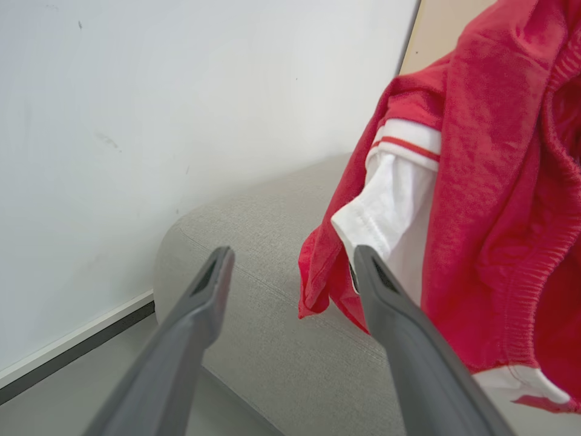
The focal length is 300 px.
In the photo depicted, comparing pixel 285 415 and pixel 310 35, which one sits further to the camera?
pixel 310 35

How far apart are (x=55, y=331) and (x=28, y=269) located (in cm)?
15.7

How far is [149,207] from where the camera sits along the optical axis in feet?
2.013

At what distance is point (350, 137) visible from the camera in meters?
1.329

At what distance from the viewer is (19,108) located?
38.1 centimetres

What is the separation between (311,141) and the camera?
105.5cm

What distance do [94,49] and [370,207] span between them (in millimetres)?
499

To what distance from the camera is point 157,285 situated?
0.531 meters

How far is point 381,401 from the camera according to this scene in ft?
1.094

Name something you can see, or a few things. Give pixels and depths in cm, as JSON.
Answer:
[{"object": "seat", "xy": [250, 242], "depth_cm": 48.7}, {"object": "clothing", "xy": [503, 181], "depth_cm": 14.0}]

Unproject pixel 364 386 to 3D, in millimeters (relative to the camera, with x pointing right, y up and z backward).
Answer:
(88, -201, -343)

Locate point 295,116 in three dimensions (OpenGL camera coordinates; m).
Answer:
(0.016, 0.311, -0.917)

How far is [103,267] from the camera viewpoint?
57.4 centimetres

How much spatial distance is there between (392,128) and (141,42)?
0.504 metres

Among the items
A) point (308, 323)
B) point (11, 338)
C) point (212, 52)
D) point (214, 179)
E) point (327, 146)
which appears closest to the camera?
point (308, 323)

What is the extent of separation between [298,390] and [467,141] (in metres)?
0.367

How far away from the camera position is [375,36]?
3.732 ft

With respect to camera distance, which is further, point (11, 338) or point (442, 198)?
point (11, 338)
